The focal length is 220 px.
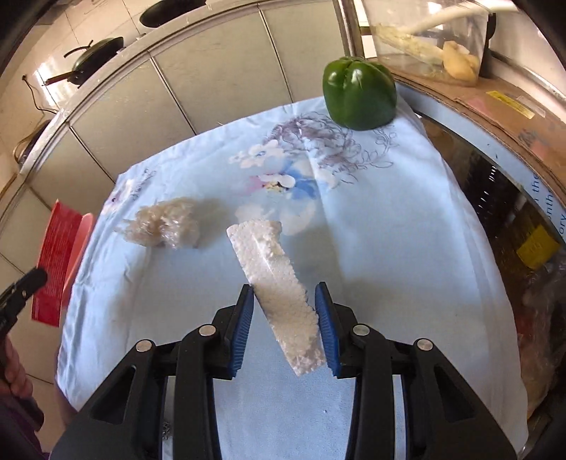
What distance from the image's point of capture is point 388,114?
20.1 cm

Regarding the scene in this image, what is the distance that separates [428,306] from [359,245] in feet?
0.218

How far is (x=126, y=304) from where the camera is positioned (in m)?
0.178

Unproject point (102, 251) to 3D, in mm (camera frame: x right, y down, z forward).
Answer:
(-274, 27, 244)

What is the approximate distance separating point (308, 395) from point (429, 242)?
0.130 metres

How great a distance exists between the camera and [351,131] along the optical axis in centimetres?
22.8

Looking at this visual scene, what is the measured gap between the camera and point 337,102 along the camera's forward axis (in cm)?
20.1

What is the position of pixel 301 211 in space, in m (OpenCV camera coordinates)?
(0.015, -0.018, 0.183)

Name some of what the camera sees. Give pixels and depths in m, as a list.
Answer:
- light blue flowered cloth [389, 248]: 0.141 m
- green bell pepper [359, 94]: 0.177 m
- ragged white foam strip [272, 269]: 0.123 m

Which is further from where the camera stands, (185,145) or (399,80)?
(185,145)

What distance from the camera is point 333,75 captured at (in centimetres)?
18.2

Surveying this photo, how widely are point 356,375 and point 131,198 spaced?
372 millimetres

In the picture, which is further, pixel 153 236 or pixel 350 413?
pixel 153 236

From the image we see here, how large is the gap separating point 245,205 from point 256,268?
0.097 metres

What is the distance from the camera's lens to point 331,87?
192 mm

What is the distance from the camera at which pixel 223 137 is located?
0.953 ft

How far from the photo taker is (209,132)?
1.008ft

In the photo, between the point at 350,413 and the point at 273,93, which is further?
the point at 273,93
